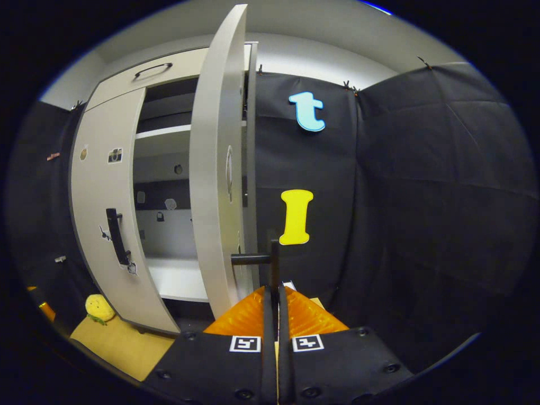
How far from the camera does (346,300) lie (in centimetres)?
90.3

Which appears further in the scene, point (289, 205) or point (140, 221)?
point (289, 205)

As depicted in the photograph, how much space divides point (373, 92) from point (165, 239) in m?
1.27

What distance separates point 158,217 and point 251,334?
64.1cm

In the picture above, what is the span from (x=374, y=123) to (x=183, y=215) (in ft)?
3.27

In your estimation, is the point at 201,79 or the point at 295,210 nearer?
the point at 201,79

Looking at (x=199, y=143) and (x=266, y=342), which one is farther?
(x=199, y=143)

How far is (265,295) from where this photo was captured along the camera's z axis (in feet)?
0.38

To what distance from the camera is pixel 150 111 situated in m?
0.44

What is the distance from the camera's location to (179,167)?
0.56m

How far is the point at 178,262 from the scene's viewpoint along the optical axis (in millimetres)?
548

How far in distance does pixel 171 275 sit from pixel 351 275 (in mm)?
921

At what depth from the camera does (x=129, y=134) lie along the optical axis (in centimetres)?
25.3

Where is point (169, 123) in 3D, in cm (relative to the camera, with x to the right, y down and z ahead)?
(-36.8, -33.0, 52.5)

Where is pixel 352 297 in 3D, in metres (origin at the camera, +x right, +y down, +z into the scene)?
(0.498, 0.650, 0.864)

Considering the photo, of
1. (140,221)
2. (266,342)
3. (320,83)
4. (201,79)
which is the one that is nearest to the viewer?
(266,342)

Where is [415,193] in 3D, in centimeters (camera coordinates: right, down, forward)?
(60.6, -4.6, 57.3)

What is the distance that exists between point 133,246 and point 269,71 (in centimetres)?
100.6

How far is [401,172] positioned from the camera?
2.073ft

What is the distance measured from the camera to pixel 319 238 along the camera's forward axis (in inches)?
33.83

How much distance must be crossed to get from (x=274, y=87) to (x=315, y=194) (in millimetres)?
631

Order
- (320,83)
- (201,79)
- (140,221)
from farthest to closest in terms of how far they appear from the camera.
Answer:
(320,83) → (140,221) → (201,79)

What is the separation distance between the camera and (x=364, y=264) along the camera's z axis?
83.0cm
